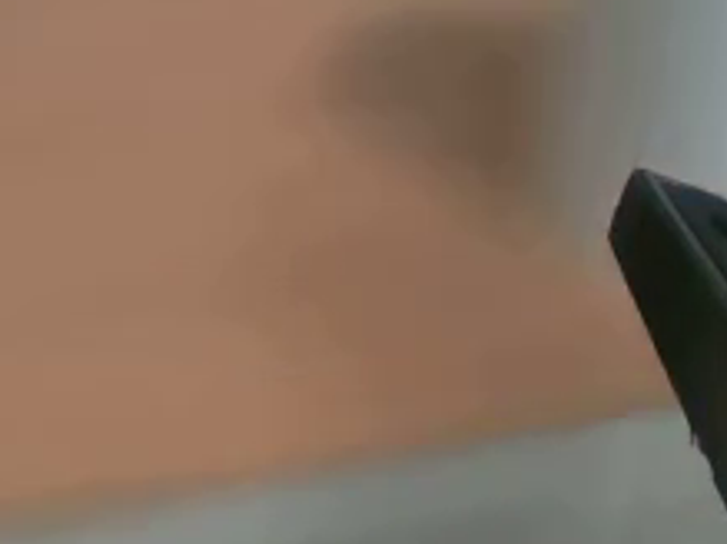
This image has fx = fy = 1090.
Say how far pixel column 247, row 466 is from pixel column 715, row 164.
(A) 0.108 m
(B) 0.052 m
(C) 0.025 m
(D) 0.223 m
D

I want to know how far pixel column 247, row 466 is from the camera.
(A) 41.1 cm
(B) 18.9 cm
A

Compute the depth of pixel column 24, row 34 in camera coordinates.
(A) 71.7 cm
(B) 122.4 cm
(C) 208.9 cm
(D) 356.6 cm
A

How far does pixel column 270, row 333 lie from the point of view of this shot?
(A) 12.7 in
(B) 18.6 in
B

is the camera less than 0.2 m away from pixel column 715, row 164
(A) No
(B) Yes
A

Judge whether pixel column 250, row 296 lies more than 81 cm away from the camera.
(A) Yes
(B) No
B

